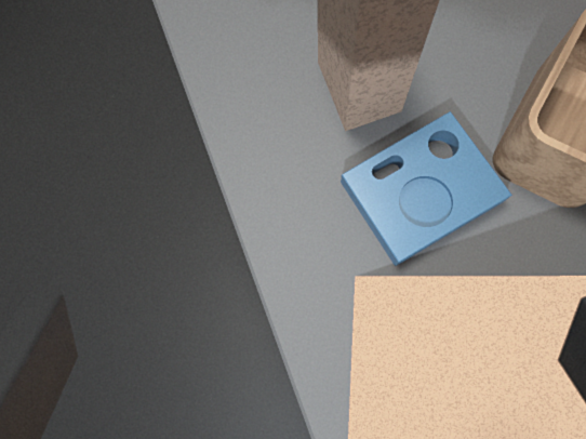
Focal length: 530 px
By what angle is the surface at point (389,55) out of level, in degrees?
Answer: 90 deg
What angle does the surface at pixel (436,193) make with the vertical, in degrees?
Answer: 90 deg
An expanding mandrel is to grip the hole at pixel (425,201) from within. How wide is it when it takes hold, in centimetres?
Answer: 2.9 cm
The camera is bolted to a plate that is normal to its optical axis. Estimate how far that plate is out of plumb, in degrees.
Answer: 76 deg
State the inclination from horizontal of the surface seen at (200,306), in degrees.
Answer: 0 deg
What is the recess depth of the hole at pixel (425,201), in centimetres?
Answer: 0.4 cm
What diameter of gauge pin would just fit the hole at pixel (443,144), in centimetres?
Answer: 1.7 cm
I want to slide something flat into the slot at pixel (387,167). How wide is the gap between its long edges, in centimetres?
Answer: 0.9 cm
